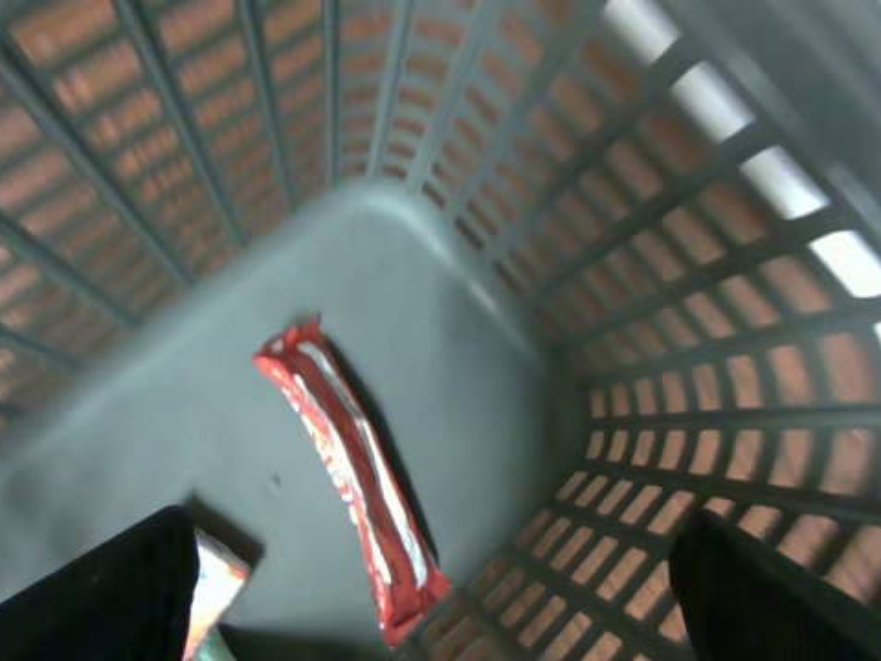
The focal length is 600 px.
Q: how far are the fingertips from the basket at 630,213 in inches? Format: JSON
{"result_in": 8.1}

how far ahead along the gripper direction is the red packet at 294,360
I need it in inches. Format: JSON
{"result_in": 9.2}

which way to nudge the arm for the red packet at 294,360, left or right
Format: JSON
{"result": "left"}

